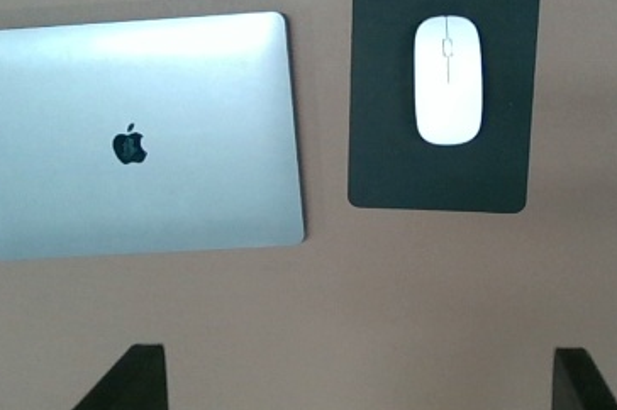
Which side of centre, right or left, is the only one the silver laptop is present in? left
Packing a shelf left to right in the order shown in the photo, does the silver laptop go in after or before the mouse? before
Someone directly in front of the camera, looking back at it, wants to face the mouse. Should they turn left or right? left
